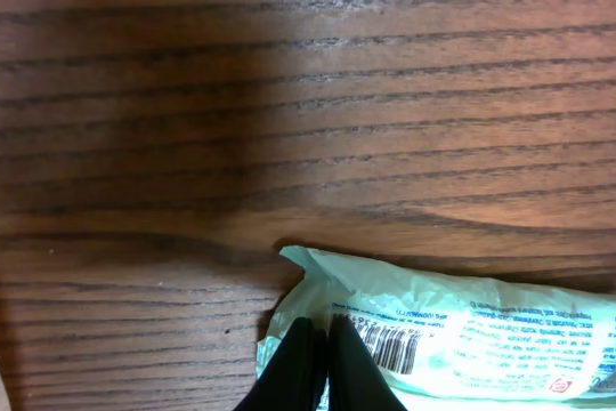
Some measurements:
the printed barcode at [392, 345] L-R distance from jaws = 0.021 metres to the right.
